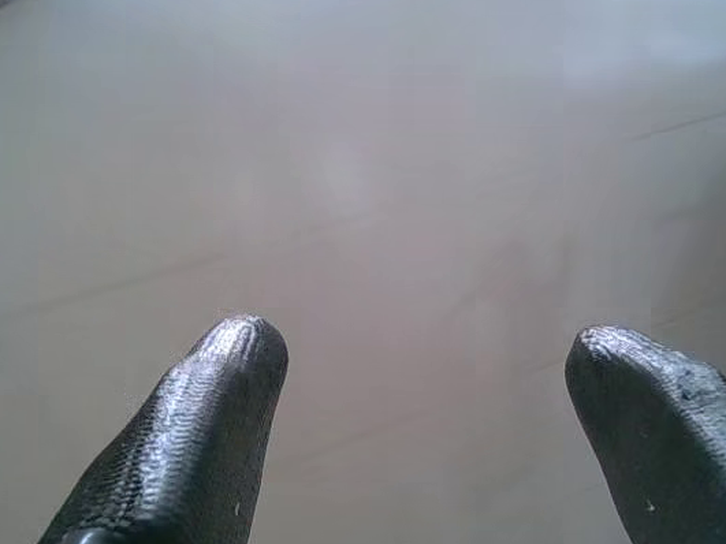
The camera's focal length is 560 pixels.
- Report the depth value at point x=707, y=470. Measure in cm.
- 6.1 centimeters
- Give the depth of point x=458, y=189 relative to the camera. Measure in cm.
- 51.1 centimeters
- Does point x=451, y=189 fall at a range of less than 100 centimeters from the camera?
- yes
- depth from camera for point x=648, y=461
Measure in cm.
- 7.4 centimeters
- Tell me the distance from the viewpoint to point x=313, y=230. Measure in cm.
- 48.8 centimeters
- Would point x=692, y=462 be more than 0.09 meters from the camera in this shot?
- no
